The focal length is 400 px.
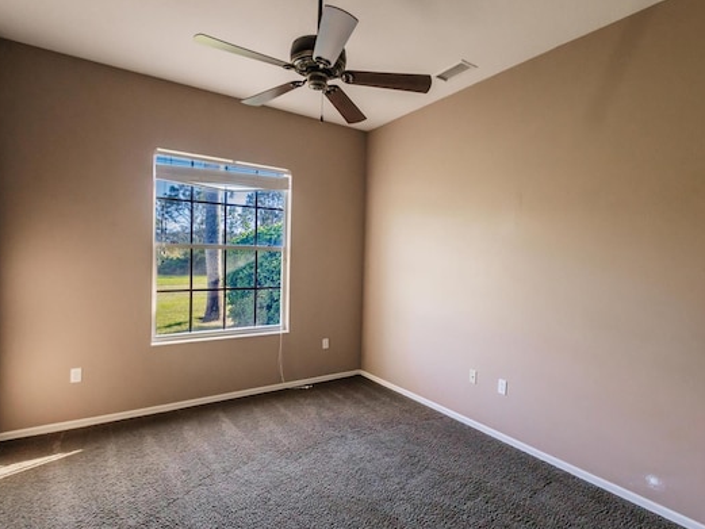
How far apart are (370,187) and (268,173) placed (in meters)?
1.18

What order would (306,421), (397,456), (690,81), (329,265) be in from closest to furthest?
(690,81) → (397,456) → (306,421) → (329,265)

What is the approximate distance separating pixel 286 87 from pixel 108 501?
2584mm

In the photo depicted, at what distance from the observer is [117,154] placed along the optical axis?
3344 millimetres

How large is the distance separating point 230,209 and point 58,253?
1403mm

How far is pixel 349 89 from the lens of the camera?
3526 mm

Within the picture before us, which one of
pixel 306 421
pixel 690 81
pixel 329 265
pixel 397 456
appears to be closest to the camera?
pixel 690 81

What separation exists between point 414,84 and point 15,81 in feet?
9.51

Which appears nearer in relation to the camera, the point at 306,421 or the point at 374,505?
the point at 374,505

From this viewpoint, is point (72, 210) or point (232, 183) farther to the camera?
point (232, 183)

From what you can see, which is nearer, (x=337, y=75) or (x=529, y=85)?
(x=337, y=75)

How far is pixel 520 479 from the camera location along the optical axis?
2505mm

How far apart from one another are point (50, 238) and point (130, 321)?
85 cm

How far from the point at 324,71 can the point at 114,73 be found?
217 cm

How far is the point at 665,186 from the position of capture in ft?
7.10

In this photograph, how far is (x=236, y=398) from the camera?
3905 millimetres

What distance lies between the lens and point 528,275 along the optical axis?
289 centimetres

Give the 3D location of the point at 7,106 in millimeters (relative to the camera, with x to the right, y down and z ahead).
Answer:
(-2465, -1136, 2970)

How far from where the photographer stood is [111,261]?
335cm

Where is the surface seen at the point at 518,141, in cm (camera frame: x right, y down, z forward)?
(127, -94, 296)

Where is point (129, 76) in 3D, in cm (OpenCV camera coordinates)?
(-183, -155, 337)

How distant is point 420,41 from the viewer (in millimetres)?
2705

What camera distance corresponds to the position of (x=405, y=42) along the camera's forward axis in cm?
273
